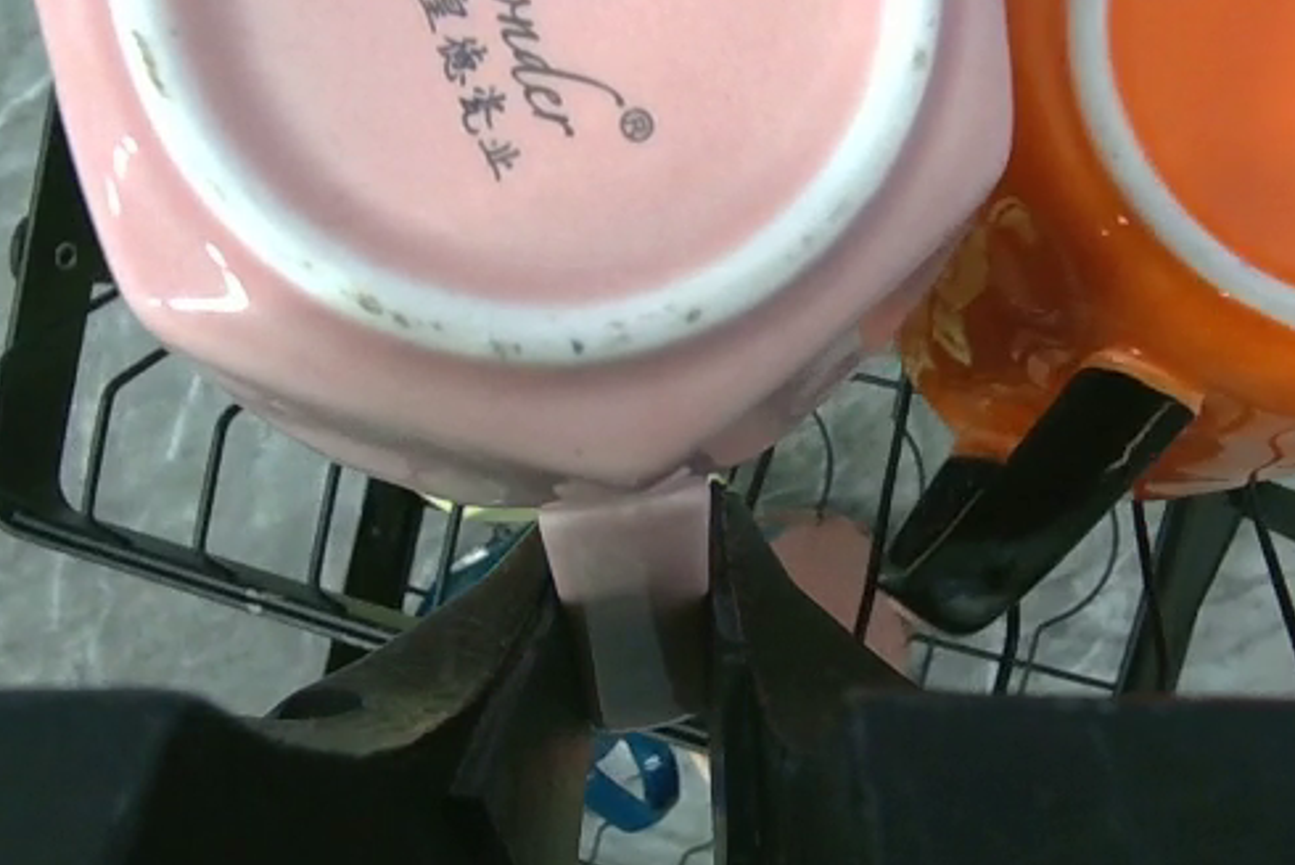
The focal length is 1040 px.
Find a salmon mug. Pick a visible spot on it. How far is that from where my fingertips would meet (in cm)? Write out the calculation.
Where the fingertips would meet: pixel (652, 518), depth ≈ 14.9 cm
Salmon mug: pixel (529, 115), depth ≈ 8.1 cm
Ahead = object depth − fingertip depth = 8.1 − 14.9 = -6.8 cm
Right of the fingertips ≈ -0.7 cm
Down from the fingertips ≈ -4.0 cm
Total distance = √(ahead² + right² + down²) = √((-6.8)² + (-0.7)² + (-4.0)²) = 7.9 cm
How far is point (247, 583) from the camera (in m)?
0.190
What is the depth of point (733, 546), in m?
0.117
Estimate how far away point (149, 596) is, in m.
0.476
